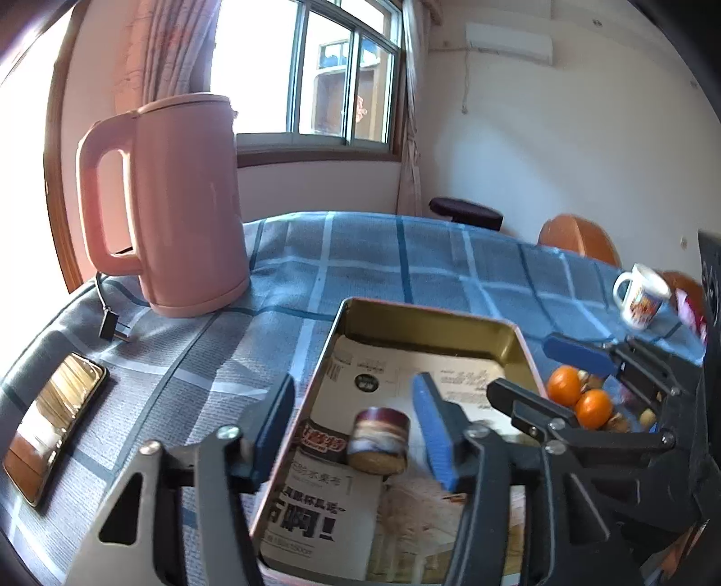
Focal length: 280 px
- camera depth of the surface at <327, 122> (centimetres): 141
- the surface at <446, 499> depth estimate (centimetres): 13
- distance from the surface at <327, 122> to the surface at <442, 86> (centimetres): 135
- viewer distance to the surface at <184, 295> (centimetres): 25
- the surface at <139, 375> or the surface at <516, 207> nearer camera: surface at <139, 375>
